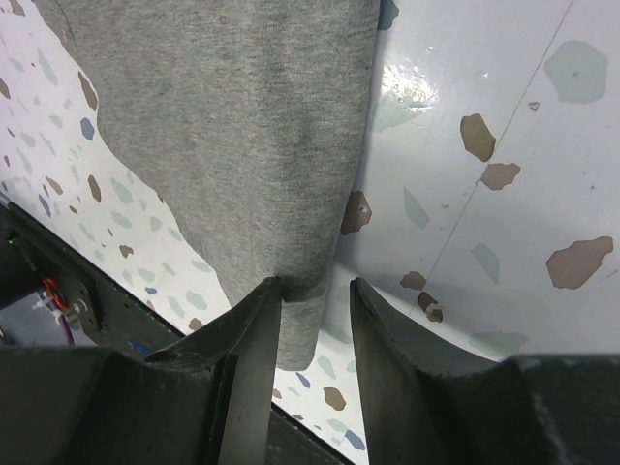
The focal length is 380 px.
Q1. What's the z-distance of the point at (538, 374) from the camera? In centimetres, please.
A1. 3 centimetres.

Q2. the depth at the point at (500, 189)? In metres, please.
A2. 0.11 metres.

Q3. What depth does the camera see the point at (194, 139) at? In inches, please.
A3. 7 inches.

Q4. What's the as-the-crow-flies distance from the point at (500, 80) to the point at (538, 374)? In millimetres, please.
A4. 89 millimetres.

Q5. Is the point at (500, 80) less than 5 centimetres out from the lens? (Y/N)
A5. N.

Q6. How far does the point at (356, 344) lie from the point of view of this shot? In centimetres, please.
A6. 13 centimetres.

